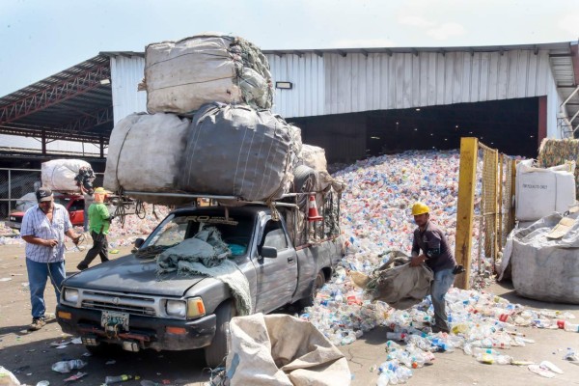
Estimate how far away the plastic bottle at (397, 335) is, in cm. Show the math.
Edges: (386, 336), (406, 336)
True size ≈ 24.6 cm
Size in pixels = 406 - 386 = 20 px
Focal length ≈ 480 px
Distance = focal length × true size / size in pixels = 480 × 24.6 / 20 = 590.4 cm
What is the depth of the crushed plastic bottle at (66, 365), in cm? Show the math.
Edges: (51, 368), (86, 364)
True size ≈ 35.6 cm
Size in pixels = √((86 - 51)² + (368 - 364)²) = 35 px
Distance = focal length × true size / size in pixels = 480 × 35.6 / 35 = 488.2 cm
